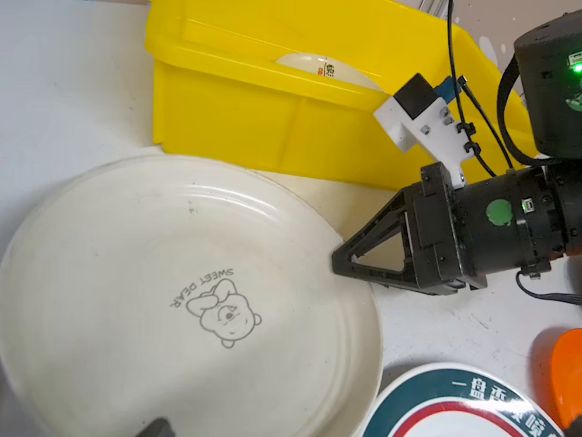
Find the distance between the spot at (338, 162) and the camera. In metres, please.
roughly 0.368 metres

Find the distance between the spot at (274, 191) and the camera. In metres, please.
roughly 0.321 metres

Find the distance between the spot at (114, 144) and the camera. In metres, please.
roughly 0.337 metres

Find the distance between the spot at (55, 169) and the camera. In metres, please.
roughly 0.307 metres

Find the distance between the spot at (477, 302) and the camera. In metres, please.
roughly 0.327 metres

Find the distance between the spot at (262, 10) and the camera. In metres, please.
roughly 0.477 metres

